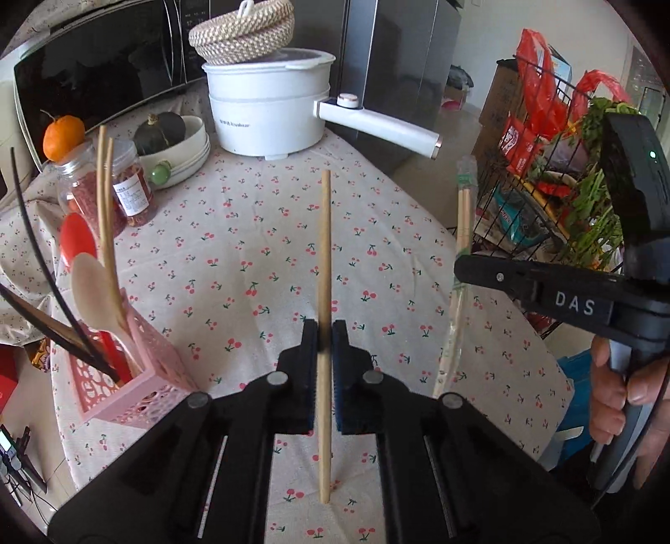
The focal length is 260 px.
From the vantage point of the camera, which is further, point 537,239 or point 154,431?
point 537,239

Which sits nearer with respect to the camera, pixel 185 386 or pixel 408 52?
pixel 185 386

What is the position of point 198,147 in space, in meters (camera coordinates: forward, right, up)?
(0.351, -0.203, 0.187)

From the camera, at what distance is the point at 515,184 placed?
11.73 inches

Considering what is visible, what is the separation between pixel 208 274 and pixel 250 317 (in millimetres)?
76

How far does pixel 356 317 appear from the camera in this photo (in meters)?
0.257

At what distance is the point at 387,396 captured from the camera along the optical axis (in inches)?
2.68

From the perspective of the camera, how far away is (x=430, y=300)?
0.894 feet

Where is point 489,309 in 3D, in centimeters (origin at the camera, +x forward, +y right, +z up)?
(26.2, 20.1, -5.7)

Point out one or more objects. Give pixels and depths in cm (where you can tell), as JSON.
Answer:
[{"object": "pink perforated utensil holder", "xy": [125, 376], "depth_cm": 13.8}, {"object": "woven lidded basket", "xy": [243, 31]}, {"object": "white electric pot", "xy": [268, 109], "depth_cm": 33.5}, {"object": "single long wooden chopstick", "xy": [324, 250], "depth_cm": 14.4}, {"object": "squash", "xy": [162, 132], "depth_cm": 30.8}, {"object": "orange", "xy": [63, 132]}]

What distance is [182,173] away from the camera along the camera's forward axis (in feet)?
1.147

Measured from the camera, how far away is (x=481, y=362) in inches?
8.73

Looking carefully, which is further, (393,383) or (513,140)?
(513,140)

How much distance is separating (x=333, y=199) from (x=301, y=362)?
1.020 ft

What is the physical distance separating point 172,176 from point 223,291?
21.9cm

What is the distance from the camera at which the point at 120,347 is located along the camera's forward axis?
13.7cm

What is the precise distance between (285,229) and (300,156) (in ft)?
0.605

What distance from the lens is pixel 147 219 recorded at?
31.3 centimetres
